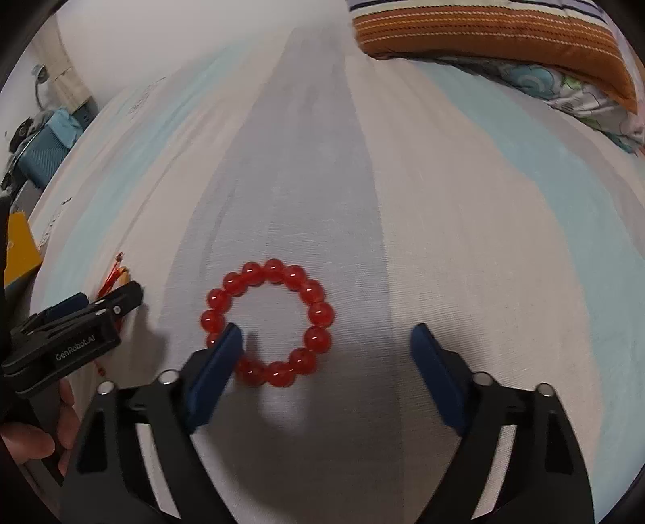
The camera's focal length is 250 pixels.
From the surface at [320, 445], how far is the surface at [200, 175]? 24.5 cm
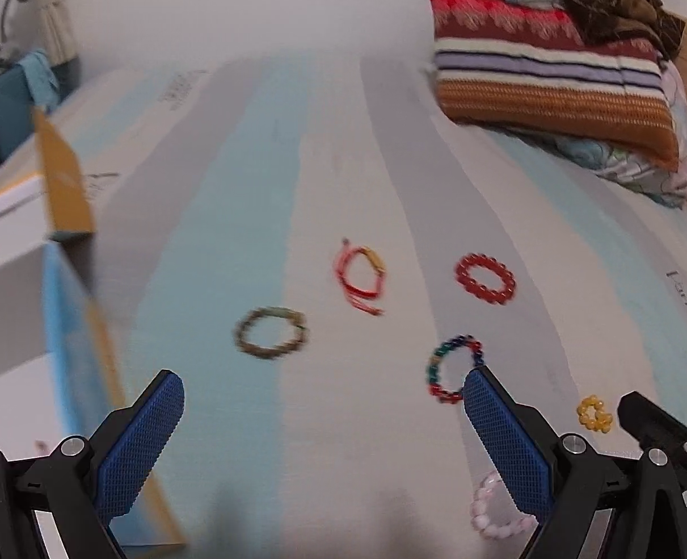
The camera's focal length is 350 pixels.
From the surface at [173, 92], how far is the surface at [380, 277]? 83.7 cm
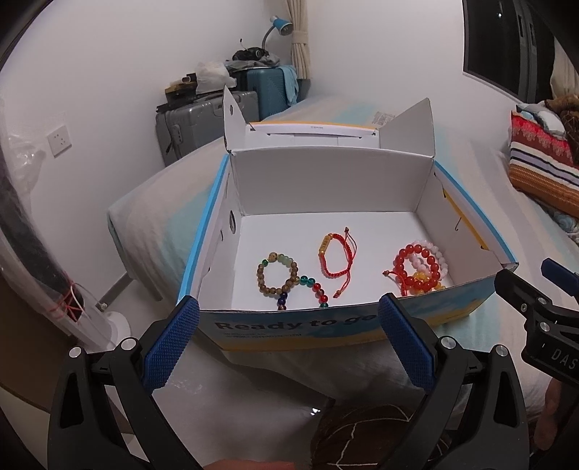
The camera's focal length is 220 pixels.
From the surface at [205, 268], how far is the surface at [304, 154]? 20.5 cm
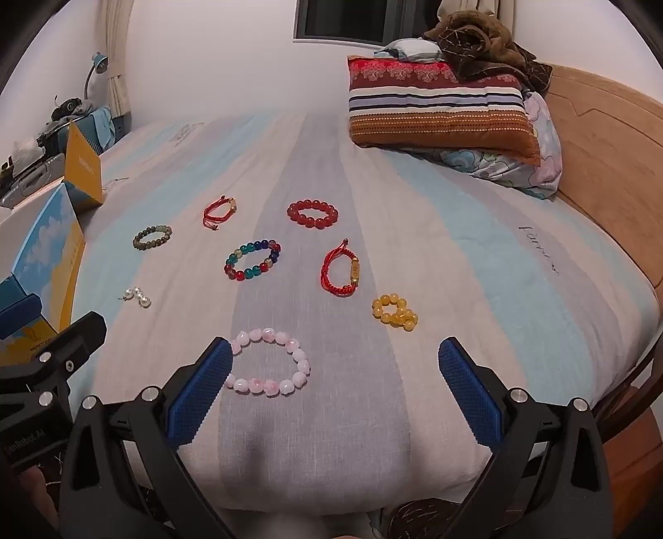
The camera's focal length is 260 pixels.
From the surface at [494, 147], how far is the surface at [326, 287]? 72.6 cm
